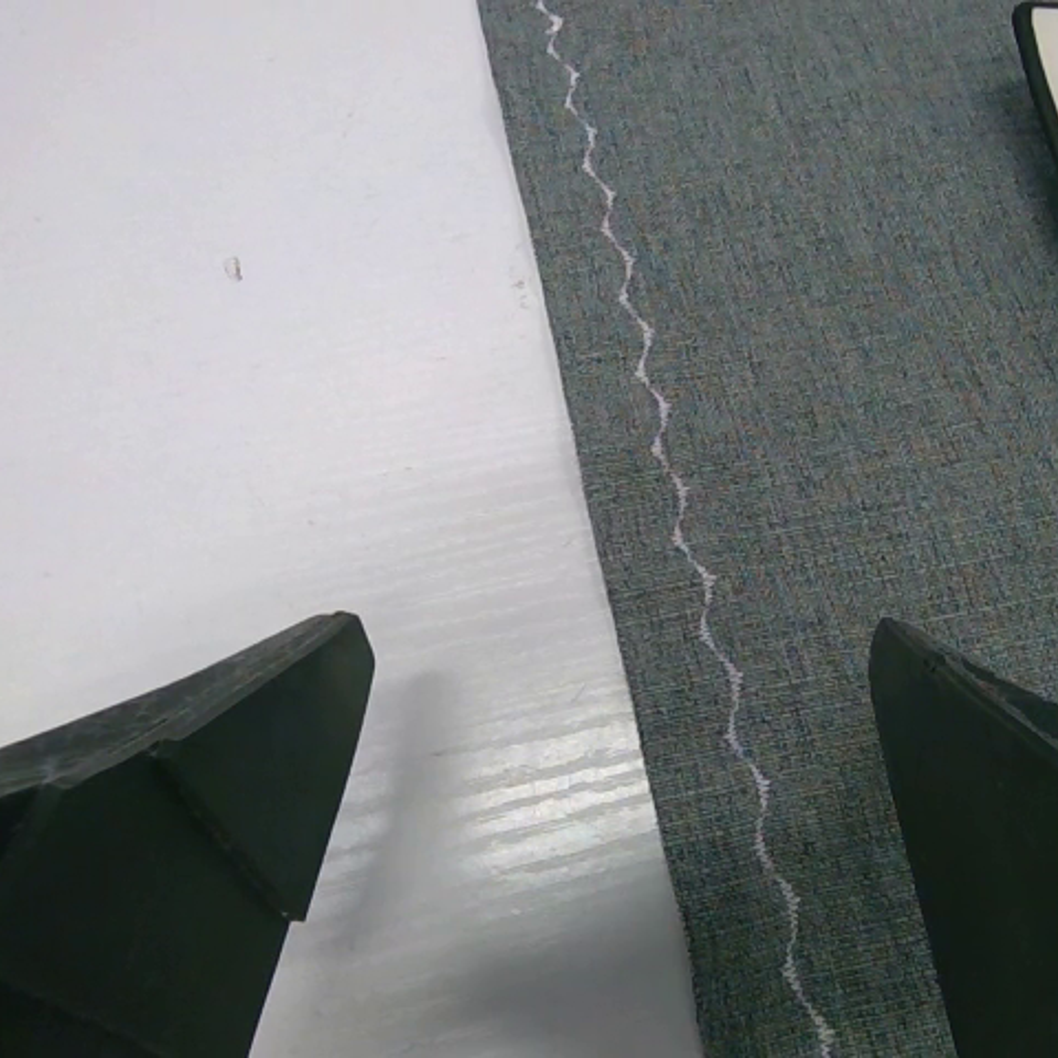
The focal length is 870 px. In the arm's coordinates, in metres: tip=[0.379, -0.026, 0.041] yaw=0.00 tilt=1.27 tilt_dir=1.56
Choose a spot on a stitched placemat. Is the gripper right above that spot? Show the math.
Stitched placemat: at (860, 391)
Where the gripper would land: (619, 674)
Error right in the picture ≈ 0.056 m
Error up in the picture ≈ 0.068 m
Picture right, in the arm's axes = (cos(yaw), sin(yaw)) = (cos(0.00), sin(0.00)) = (1.000, 0.000)
Picture up, in the arm's axes = (-sin(yaw), cos(yaw)) = (0.000, 1.000)
Move = error right · picture right + error up · picture up = 0.056 · (1.000, 0.000) + 0.068 · (0.000, 1.000) = (0.056, 0.068) m
Target = tip + move = (0.379, -0.026) + (0.056, 0.068) = (0.435, 0.042) m
Length of the move = √(0.056² + 0.068²) = 0.088 m
Lined up (within 0.02 m)? 0.088 ≥ 0.02, so no
